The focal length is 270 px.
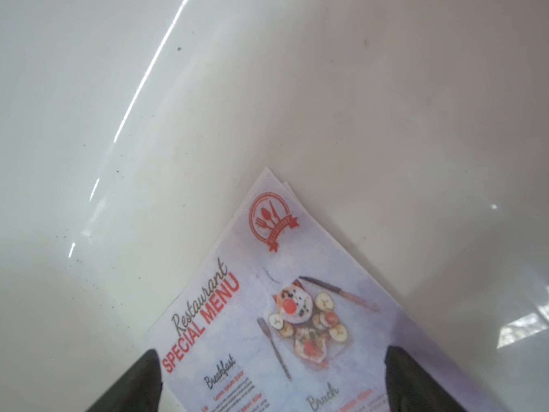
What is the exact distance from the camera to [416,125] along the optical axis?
0.09m

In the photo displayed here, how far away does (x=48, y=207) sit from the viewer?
0.16m

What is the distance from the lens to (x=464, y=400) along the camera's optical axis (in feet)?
0.31

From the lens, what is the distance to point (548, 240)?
77 millimetres

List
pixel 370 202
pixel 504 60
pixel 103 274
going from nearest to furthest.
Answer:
pixel 504 60 < pixel 370 202 < pixel 103 274

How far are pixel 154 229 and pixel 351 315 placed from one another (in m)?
0.11

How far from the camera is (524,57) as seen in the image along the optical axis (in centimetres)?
7.2

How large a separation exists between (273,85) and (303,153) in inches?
1.09

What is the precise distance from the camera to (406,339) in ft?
0.33

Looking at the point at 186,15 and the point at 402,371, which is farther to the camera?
the point at 186,15

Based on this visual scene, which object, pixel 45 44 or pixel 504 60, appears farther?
pixel 45 44

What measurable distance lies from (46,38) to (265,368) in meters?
0.16

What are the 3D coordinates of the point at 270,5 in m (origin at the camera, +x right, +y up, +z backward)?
(-0.002, 0.070, -0.103)

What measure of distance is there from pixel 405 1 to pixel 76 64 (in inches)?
4.99

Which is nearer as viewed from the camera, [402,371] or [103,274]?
[402,371]

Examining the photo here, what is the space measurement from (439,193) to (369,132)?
0.097 ft

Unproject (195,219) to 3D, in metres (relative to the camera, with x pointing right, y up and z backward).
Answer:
(-0.041, -0.007, -0.141)

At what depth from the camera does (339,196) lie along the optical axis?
105mm

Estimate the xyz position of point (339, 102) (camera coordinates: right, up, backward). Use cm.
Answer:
(2.3, 3.5, -9.9)

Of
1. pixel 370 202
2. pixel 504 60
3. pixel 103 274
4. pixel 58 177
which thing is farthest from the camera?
pixel 103 274

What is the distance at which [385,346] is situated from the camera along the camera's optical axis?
0.344 ft

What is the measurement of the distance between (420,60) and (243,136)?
0.07 metres

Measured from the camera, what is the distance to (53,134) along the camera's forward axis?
13.2 cm
